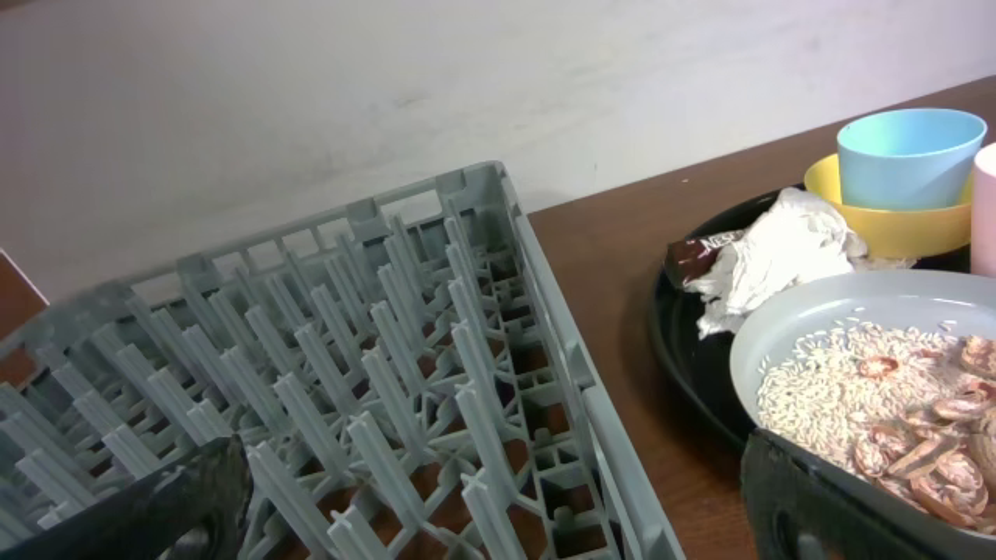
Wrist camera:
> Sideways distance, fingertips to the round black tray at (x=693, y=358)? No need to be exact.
129 mm right.
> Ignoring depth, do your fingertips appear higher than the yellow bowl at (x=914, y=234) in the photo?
No.
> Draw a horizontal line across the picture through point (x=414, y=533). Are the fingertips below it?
No.
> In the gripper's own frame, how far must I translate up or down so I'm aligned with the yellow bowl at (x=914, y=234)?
48 mm down.
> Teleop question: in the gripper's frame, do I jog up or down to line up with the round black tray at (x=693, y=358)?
Down.
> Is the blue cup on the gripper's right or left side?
Right.
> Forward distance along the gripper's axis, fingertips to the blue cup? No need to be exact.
Around 241 mm.
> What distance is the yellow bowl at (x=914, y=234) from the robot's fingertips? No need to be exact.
Around 376 mm.
